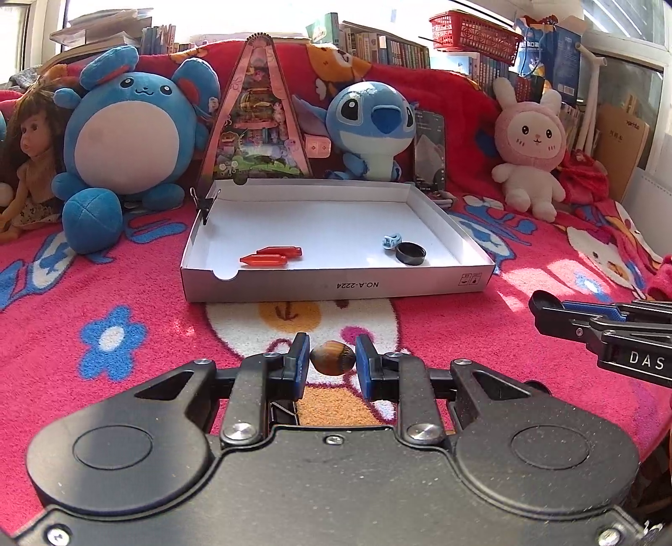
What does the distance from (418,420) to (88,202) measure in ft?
1.175

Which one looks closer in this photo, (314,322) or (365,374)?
(365,374)

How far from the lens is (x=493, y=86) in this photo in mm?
556

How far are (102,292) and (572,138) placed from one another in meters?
0.973

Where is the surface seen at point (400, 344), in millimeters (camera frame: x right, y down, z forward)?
(53, 63, 240)

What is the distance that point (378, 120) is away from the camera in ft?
1.371

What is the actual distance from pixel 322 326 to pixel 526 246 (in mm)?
360

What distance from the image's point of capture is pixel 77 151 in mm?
275

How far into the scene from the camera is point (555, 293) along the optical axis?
31.9cm

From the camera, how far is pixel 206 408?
0.078m

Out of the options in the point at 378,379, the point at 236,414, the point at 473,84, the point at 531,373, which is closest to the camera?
the point at 236,414

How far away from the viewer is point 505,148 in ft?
1.800

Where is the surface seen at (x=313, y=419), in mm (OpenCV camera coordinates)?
(-13, 96, 177)

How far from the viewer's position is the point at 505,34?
49.8 centimetres

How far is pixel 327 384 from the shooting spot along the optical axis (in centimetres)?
20.1

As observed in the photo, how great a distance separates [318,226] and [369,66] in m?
0.345

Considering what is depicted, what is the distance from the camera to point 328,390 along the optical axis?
197 mm

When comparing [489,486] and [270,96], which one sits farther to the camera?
[270,96]

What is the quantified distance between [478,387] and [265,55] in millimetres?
426

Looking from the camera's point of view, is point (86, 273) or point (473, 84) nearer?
point (86, 273)

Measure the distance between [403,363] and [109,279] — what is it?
0.944ft

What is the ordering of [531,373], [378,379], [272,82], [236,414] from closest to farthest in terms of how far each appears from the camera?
[236,414], [378,379], [531,373], [272,82]

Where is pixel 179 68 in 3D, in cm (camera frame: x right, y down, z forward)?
(-22.2, -28.2, 34.5)
